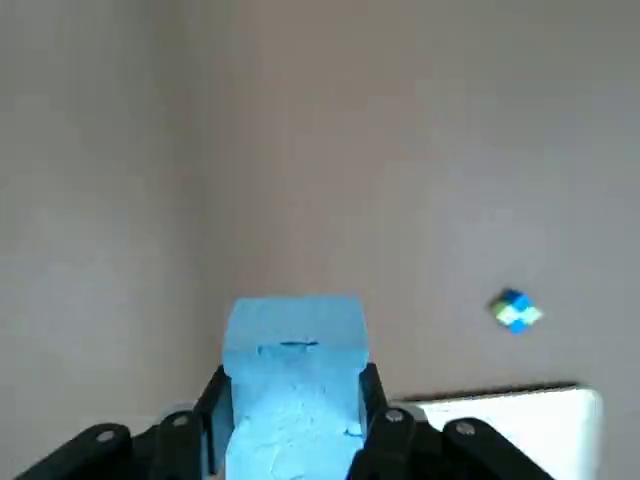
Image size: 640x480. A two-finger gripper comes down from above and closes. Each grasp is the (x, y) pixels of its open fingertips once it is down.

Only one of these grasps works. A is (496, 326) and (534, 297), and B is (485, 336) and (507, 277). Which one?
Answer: A

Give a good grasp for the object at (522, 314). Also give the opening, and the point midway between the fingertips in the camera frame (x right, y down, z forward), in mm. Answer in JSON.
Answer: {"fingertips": [[498, 330], [533, 291]], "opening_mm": 67, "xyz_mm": [256, 92, 506]}

